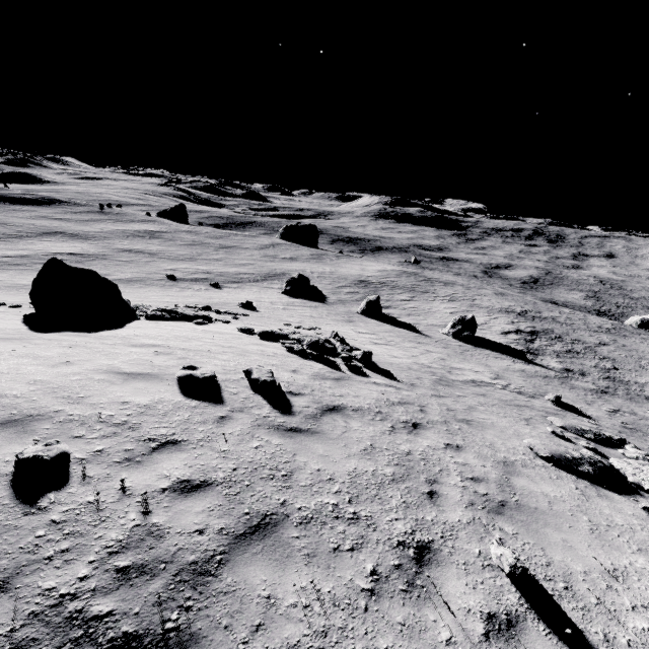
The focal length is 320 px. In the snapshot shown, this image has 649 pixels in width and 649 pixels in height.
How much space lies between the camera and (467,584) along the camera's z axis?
4.09 metres

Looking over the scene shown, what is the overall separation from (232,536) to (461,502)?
3.95m

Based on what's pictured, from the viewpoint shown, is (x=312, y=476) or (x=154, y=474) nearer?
(x=154, y=474)

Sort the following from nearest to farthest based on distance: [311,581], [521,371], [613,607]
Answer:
1. [311,581]
2. [613,607]
3. [521,371]

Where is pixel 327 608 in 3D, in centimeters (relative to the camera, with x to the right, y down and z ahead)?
(3, 296, 338)

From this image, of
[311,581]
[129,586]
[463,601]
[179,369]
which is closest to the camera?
[129,586]

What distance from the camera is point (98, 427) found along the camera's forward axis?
5270mm

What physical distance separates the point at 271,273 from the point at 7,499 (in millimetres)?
49248

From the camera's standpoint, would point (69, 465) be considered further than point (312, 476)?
No

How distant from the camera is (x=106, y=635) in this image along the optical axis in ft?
8.93

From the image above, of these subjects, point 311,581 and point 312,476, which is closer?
point 311,581

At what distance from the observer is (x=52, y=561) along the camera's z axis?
3148mm

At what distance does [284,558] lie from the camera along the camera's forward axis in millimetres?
3807

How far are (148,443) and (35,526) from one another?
5.82 feet

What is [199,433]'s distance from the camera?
227 inches

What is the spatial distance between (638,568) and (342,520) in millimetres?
4740

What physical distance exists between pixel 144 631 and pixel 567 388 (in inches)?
948

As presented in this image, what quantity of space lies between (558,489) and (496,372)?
47.6 feet

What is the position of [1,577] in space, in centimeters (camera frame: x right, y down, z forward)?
(-290, 228, 292)

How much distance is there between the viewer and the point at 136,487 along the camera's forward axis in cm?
424

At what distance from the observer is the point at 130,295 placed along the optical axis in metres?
29.4

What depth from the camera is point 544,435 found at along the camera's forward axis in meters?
10.4

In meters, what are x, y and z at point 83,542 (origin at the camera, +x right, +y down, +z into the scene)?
(-2.52, 2.28, 3.40)
